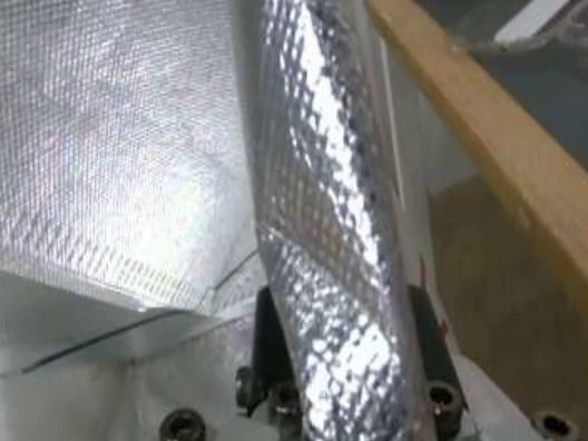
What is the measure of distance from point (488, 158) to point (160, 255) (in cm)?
21.8

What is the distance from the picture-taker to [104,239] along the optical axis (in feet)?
0.615

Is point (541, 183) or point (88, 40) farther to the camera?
point (541, 183)

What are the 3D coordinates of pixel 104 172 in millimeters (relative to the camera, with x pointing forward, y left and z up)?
(177, 62, 12)

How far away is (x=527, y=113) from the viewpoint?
34.5 cm

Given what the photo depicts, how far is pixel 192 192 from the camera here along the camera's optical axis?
198mm

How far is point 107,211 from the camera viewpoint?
184 millimetres

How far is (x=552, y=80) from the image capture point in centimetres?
35.9

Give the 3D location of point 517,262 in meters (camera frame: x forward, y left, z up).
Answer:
(1.300, -0.537, -0.077)

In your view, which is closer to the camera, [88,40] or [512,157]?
[88,40]

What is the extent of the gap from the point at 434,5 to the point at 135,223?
0.399m

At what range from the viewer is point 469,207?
58.40 inches

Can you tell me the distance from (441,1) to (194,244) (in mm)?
382

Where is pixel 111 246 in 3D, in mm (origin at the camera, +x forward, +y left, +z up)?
(190, 65, -7)

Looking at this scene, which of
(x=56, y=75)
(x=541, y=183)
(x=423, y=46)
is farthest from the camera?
(x=423, y=46)

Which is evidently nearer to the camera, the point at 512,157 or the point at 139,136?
the point at 139,136

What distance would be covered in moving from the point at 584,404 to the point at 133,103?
106.8cm

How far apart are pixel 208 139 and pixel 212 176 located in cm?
1.3

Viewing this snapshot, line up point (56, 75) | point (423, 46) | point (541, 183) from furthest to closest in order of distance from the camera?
point (423, 46)
point (541, 183)
point (56, 75)

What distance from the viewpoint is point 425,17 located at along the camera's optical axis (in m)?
0.500

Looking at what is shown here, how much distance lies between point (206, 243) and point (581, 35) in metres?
0.275

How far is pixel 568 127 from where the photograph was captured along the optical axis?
1.052ft

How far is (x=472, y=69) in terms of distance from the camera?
0.407 meters
